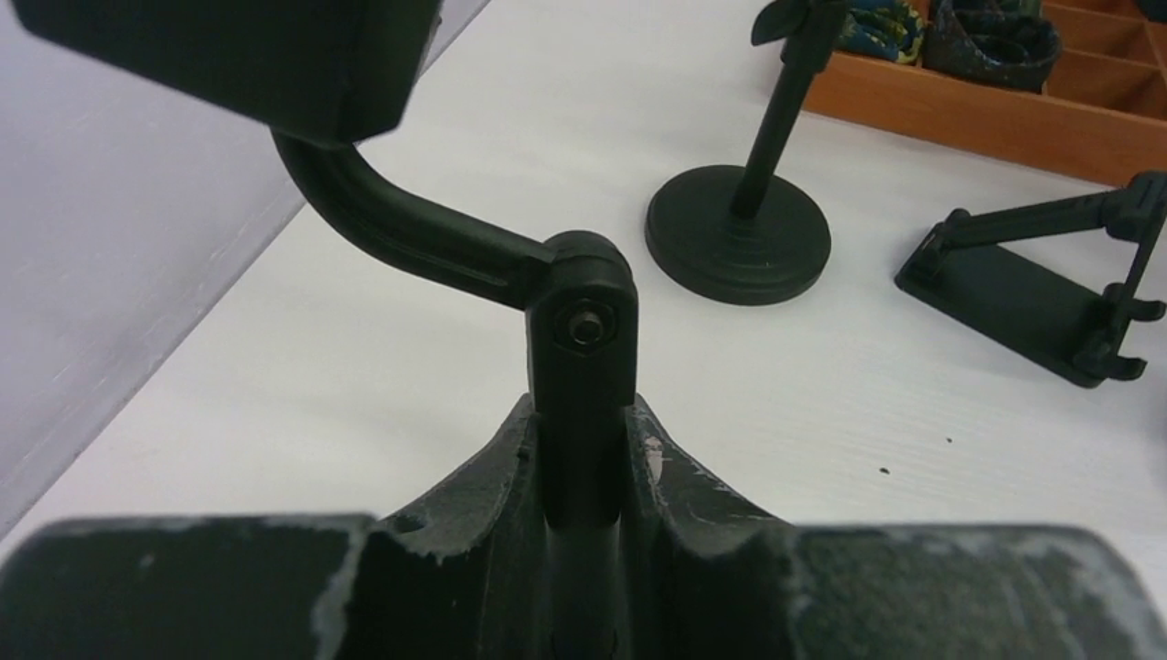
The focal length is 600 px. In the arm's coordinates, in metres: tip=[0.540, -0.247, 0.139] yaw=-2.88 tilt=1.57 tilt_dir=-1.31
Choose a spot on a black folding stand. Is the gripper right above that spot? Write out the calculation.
Black folding stand: pixel (581, 550)
Where the gripper would land: (585, 406)
Error right in the image ≈ -0.001 m
Error up in the image ≈ -0.037 m
Image right, in the arm's axes = (cos(yaw), sin(yaw)) = (cos(-2.88), sin(-2.88)) = (-0.966, -0.259)
Image up, in the arm's axes = (-sin(yaw), cos(yaw)) = (0.259, -0.966)
Move = error right × image right + error up × image up = -0.001 × (-0.966, -0.259) + (-0.037) × (0.259, -0.966) = (-0.009, 0.036) m
Target = tip + move = (0.540, -0.247) + (-0.009, 0.036) = (0.531, -0.211) m
Length of the move = √((-0.009)² + 0.036²) = 0.037 m
Lined up (within 0.02 m)? 0.037 ≥ 0.02, so no
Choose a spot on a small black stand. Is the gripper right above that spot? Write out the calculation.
Small black stand: pixel (1063, 323)
Where the gripper would land: (585, 406)
Error right in the image ≈ 0.260 m
Error up in the image ≈ 0.129 m
Image right, in the arm's axes = (cos(yaw), sin(yaw)) = (cos(-2.88), sin(-2.88)) = (-0.966, -0.259)
Image up, in the arm's axes = (-sin(yaw), cos(yaw)) = (0.259, -0.966)
Move = error right × image right + error up × image up = 0.260 × (-0.966, -0.259) + 0.129 × (0.259, -0.966) = (-0.218, -0.192) m
Target = tip + move = (0.540, -0.247) + (-0.218, -0.192) = (0.322, -0.439) m
Length of the move = √((-0.218)² + (-0.192)²) = 0.290 m
Lined up (within 0.02 m)? 0.290 ≥ 0.02, so no
